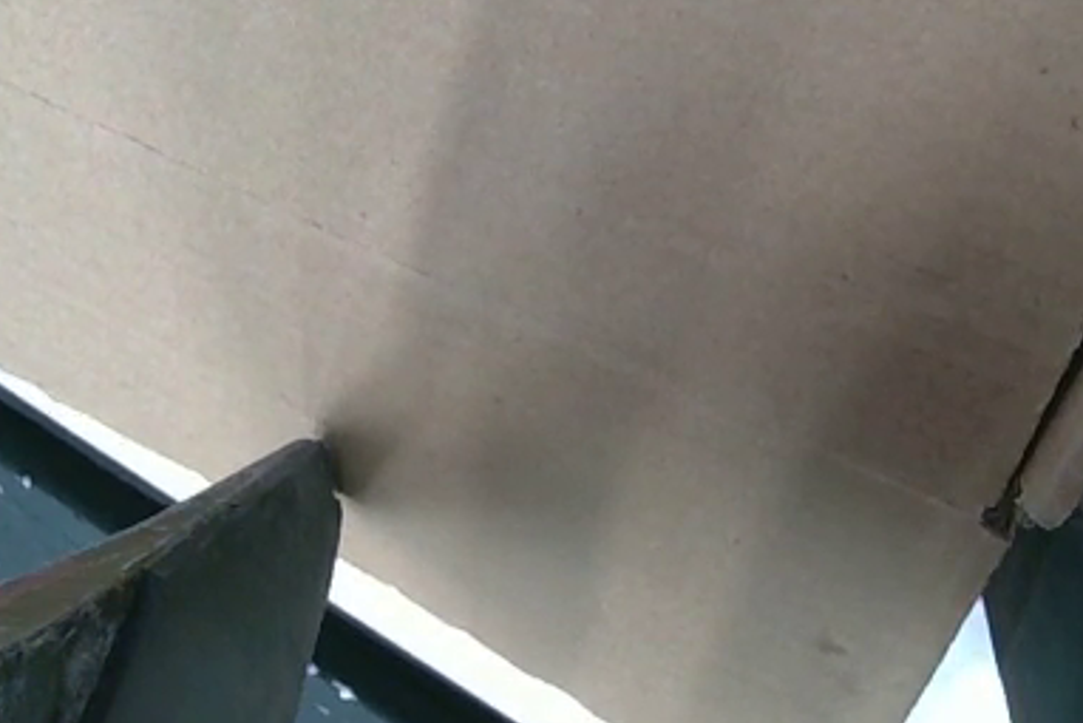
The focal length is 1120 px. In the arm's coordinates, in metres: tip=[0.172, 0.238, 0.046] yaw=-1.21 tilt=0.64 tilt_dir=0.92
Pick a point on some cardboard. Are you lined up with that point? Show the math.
Cardboard: pixel (605, 72)
Spot straight below the gripper: (655, 460)
Error right in the picture ≈ 0.004 m
Error up in the picture ≈ 0.054 m
Picture right, in the arm's axes = (cos(yaw), sin(yaw)) = (cos(-1.21), sin(-1.21)) = (0.353, -0.936)
Picture up, in the arm's axes = (-sin(yaw), cos(yaw)) = (0.936, 0.353)
Move = error right × picture right + error up × picture up = 0.004 × (0.353, -0.936) + 0.054 × (0.936, 0.353) = (0.052, 0.015) m
Goal = tip + move = (0.172, 0.238) + (0.052, 0.015) = (0.224, 0.253) m
Length of the move = √(0.052² + 0.015²) = 0.054 m
Lined up (within 0.02 m)? 0.054 ≥ 0.02, so no
